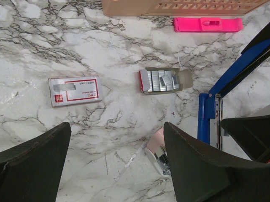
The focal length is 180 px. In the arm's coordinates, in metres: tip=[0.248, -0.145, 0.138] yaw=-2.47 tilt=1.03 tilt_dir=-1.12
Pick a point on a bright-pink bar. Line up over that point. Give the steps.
Bright-pink bar: pixel (207, 24)
Spot straight below the gripper: (90, 125)
Error right in the image ≈ 0.209 m
Error up in the image ≈ 0.185 m
Image right, in the arm's axes = (cos(yaw), sin(yaw)) = (cos(-2.47), sin(-2.47)) = (-0.783, -0.622)
Image up, in the arm's axes = (-sin(yaw), cos(yaw)) = (0.622, -0.783)
Move = error right × image right + error up × image up = 0.209 × (-0.783, -0.622) + 0.185 × (0.622, -0.783) = (-0.049, -0.275) m
New position = tip + move = (0.248, -0.145) + (-0.049, -0.275) = (0.199, -0.420) m
Length of the move = √((-0.049)² + (-0.275)²) = 0.279 m
Lined up to begin with (within 0.02 m)? 0.279 ≥ 0.02, so no
